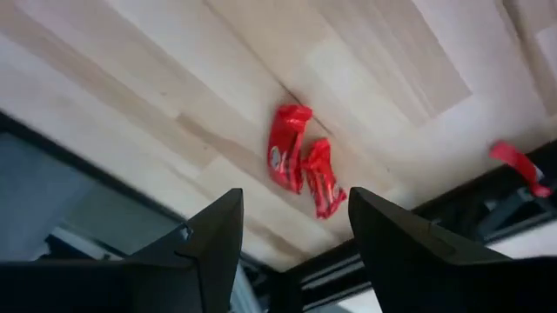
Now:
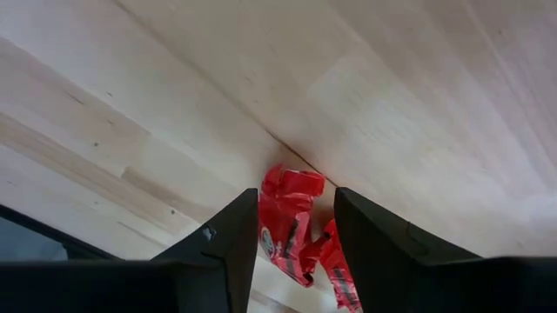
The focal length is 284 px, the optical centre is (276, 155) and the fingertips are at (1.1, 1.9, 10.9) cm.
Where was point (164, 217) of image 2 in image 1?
[197, 153]
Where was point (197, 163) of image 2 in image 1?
[231, 105]
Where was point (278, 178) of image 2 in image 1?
[286, 109]
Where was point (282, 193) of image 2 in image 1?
[287, 118]
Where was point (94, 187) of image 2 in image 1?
[151, 130]
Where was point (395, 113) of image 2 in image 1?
[351, 74]
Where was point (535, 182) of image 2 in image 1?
[424, 114]
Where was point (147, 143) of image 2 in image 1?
[199, 92]
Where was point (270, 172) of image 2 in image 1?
[280, 107]
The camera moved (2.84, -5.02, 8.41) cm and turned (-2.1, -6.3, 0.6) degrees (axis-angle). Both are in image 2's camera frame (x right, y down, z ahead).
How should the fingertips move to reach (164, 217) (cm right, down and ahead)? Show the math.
In image 1: (197, 153)
Lens distortion: small
Corrected for the turn = (197, 153) rotated by (2.1, 6.3, -0.6) degrees = (230, 143)
Disparity in y = 143 - 217 = -74 px
Pixels from centre = 143 - 155 = -12 px
Depth = (focal length * move down - pixels from centre * move ahead) / disparity = (284 * (-5.02) - (-12) * 8.41) / (-74) = (-1425.68 - (-100.92)) / (-74) = -1324.76 / (-74) = 17.9 cm
Right of the camera = (x - centre x) * depth / focal length = (164 - 276) * 17.9 / 284 = -7.1 cm
Down from the camera = (y - centre y) * depth / focal length = (217 - 155) * 17.9 / 284 = 3.9 cm
Offset = (right, down, depth) - fingertips = (-7.1, 3.9, 17.9) - (1.1, 1.9, 10.9) = (-8.2, 2.0, 7.0) cm
Is that point where the fingertips would close? no
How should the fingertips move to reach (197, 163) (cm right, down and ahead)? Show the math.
In image 1: (231, 105)
Lens distortion: small
Corrected for the turn = (231, 105) rotated by (2.1, 6.3, -0.6) degrees = (262, 95)
Disparity in y = 95 - 163 = -68 px
Pixels from centre = 95 - 155 = -60 px
Depth = (focal length * move down - pixels from centre * move ahead) / disparity = (284 * (-5.02) - (-60) * 8.41) / (-68) = (-1425.68 - (-504.6)) / (-68) = -921.08 / (-68) = 13.5 cm
Right of the camera = (x - centre x) * depth / focal length = (197 - 276) * 13.5 / 284 = -3.8 cm
Down from the camera = (y - centre y) * depth / focal length = (163 - 155) * 13.5 / 284 = 0.4 cm
Offset = (right, down, depth) - fingertips = (-3.8, 0.4, 13.5) - (1.1, 1.9, 10.9) = (-4.9, -1.5, 2.6) cm
Is that point where the fingertips would close? no
